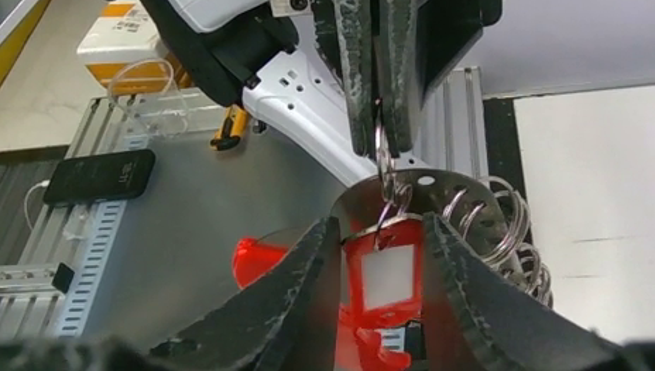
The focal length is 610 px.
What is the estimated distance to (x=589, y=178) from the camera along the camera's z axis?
2.145 ft

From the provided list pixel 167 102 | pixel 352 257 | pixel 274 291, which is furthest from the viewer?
pixel 167 102

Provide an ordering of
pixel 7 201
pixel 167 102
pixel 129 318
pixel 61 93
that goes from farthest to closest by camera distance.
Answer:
pixel 61 93 → pixel 7 201 → pixel 167 102 → pixel 129 318

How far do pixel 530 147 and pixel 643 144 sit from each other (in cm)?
12.6

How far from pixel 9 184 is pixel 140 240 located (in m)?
1.507

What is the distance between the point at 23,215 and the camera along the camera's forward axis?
6.407 feet

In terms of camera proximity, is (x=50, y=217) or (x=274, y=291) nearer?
(x=274, y=291)

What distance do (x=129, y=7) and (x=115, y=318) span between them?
2.699 feet

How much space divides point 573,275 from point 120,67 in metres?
1.005

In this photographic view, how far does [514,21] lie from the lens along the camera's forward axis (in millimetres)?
713

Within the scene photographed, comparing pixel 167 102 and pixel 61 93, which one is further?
pixel 61 93

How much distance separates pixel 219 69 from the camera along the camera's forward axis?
469 millimetres

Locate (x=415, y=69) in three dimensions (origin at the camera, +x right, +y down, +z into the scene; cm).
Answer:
(2.3, -3.1, 15.8)

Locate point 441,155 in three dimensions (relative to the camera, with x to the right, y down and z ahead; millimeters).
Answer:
(137, -36, 723)

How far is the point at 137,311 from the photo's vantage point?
71.0cm

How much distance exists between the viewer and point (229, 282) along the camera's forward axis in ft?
2.291

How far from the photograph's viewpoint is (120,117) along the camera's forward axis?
2.999 feet

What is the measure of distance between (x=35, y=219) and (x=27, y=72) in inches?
68.70

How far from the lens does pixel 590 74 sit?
76.4 cm

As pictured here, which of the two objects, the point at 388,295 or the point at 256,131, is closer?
the point at 388,295

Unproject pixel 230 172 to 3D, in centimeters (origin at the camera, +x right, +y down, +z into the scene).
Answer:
(-12.2, -1.7, 79.5)

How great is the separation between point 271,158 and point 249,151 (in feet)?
0.119

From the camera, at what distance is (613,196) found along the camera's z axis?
24.88 inches
